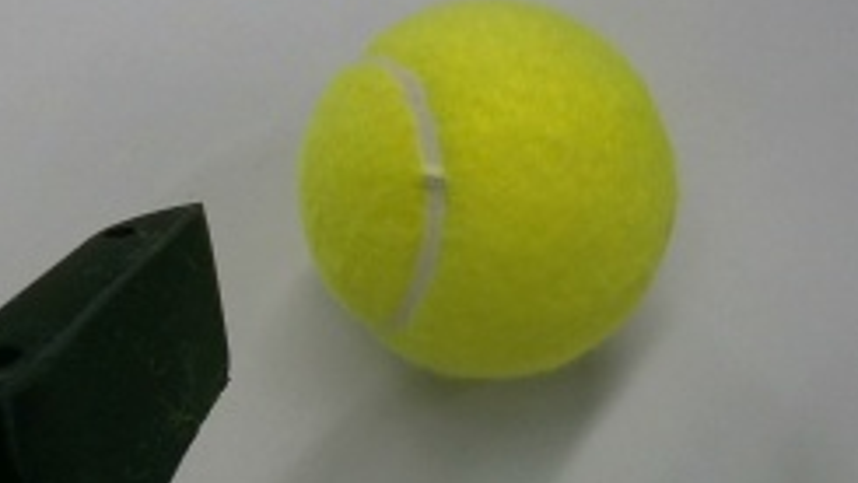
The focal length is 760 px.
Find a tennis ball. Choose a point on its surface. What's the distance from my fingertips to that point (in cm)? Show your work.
Where the fingertips would meet: pixel (537, 275), depth: about 10.8 cm
Tennis ball: pixel (485, 176), depth: about 10.6 cm
Forward = object depth - fingertip depth = 10.6 - 10.8 = -0.2 cm
Right of the fingertips: about -0.7 cm
Down from the fingertips: about -1.4 cm
Straight-line distance = sqrt(forward^2 + right^2 + down^2) = sqrt((-0.2)^2 + (-0.7)^2 + (-1.4)^2) = 1.6 cm
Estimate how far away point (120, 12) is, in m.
0.189
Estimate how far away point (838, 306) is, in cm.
17.9
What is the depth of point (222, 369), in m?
0.097
